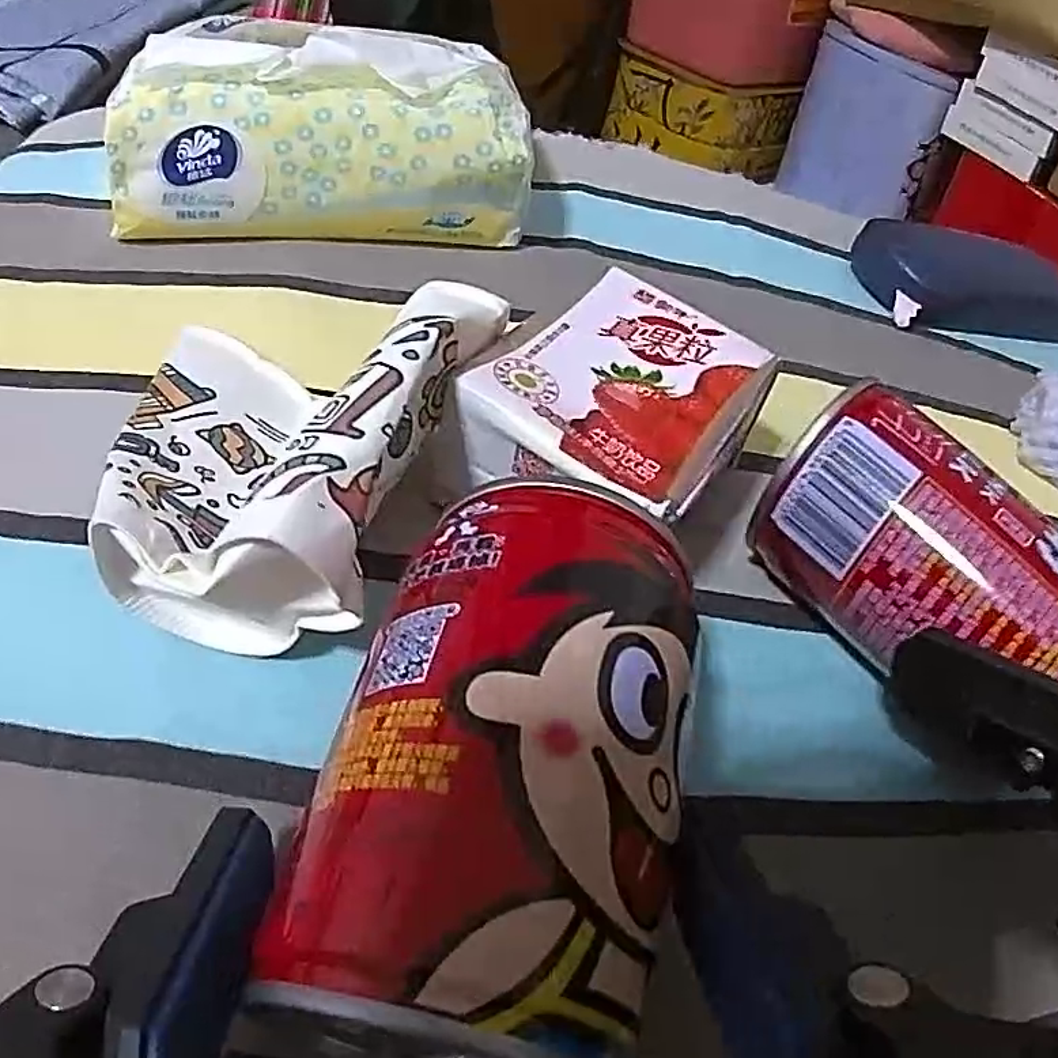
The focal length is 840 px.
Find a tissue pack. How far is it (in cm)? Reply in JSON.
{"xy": [324, 157], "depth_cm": 21.9}
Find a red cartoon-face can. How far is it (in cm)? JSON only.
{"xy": [501, 782], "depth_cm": 9.3}
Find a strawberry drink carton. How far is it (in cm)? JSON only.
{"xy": [623, 401], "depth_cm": 16.8}
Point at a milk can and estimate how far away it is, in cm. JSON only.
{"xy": [949, 565], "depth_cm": 13.8}
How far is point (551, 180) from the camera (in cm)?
30.0
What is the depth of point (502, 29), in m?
0.790
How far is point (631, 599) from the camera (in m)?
0.114
